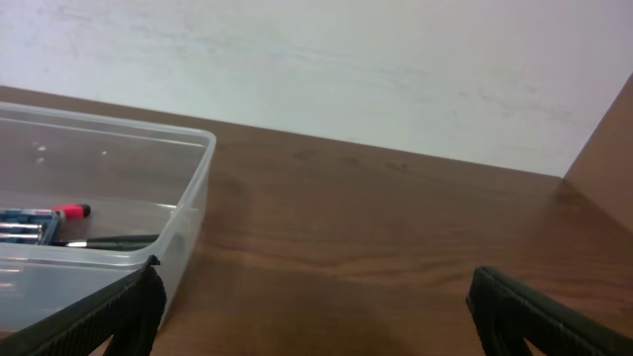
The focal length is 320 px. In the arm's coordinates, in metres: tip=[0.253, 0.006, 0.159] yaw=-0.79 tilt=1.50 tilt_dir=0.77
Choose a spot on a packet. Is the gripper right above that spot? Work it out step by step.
Packet: at (24, 226)
Spot straight below the gripper: below the image
Error right in the image ≈ -0.236 m
Error up in the image ≈ 0.154 m
Image right, in the arm's axes = (cos(yaw), sin(yaw)) = (cos(-0.79), sin(-0.79)) = (0.704, -0.710)
Image up, in the arm's axes = (-sin(yaw), cos(yaw)) = (0.710, 0.704)
Move = error right × image right + error up × image up = -0.236 × (0.704, -0.710) + 0.154 × (0.710, 0.704) = (-0.057, 0.276) m
Goal = tip + move = (0.253, 0.006) + (-0.057, 0.276) = (0.196, 0.282) m
Length of the move = √((-0.057)² + 0.276²) = 0.282 m
Lined up (within 0.02 m)? 0.282 ≥ 0.02, so no
